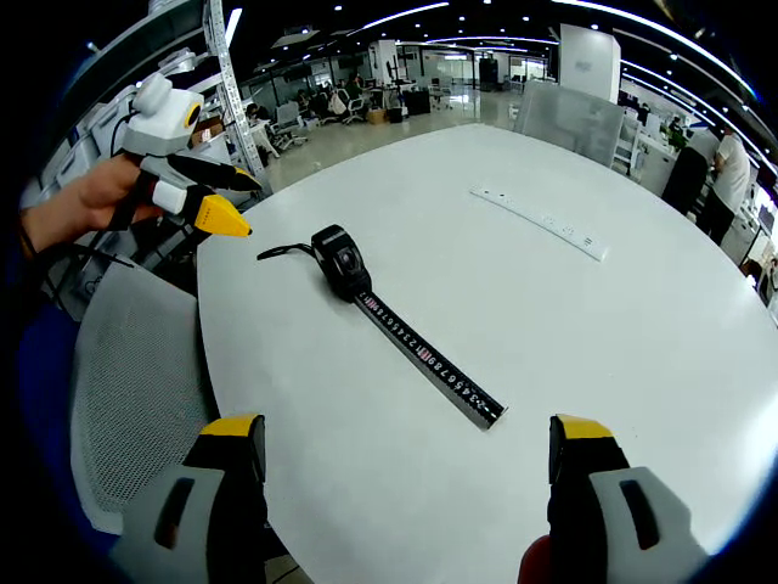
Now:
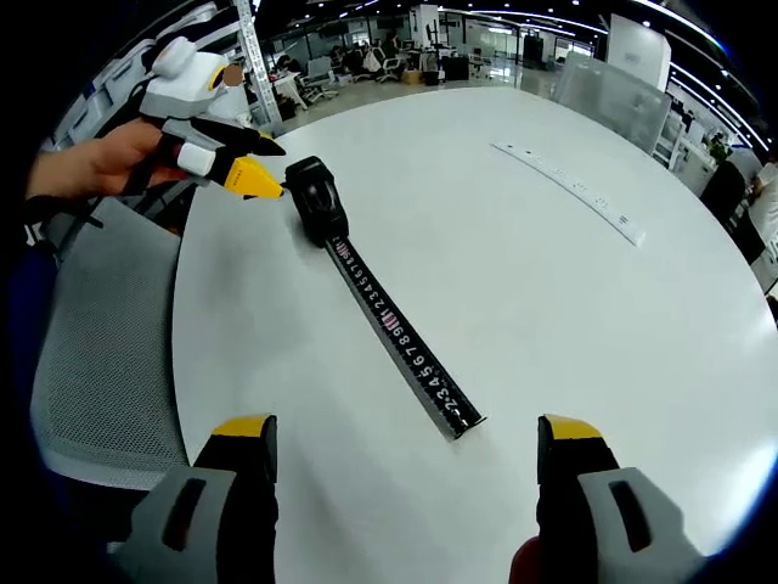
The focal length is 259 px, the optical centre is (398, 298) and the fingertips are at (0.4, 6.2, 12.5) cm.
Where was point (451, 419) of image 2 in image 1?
[484, 414]
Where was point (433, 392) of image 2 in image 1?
[467, 398]
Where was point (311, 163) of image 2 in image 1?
[336, 233]
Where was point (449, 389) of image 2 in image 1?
[478, 394]
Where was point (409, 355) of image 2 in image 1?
[444, 376]
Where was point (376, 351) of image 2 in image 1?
[416, 377]
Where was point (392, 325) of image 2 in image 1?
[426, 357]
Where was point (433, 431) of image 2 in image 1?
[470, 426]
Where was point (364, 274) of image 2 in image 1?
[395, 321]
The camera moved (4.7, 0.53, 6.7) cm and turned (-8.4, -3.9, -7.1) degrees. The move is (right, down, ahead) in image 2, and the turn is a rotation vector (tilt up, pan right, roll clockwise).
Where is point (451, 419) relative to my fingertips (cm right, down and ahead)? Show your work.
Match in image 1: (484, 414)
Lens distortion: too large to triangulate
Depth ≈ 15.5 cm
Right of the camera ≈ 3.5 cm
Down from the camera ≈ 7.9 cm
From the fingertips = (right, down, depth) - fingertips = (3.5, 7.9, 15.5) - (0.4, 6.2, 12.5) = (3.1, 1.7, 3.0) cm
Would closing now pinch that exact spot? no
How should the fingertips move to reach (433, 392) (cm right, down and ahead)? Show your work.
Match in image 1: (467, 398)
Lens distortion: too large to triangulate
Depth ≈ 16.8 cm
Right of the camera ≈ 2.4 cm
Down from the camera ≈ 6.4 cm
From the fingertips = (right, down, depth) - fingertips = (2.4, 6.4, 16.8) - (0.4, 6.2, 12.5) = (2.0, 0.2, 4.3) cm
Would closing now pinch that exact spot? no
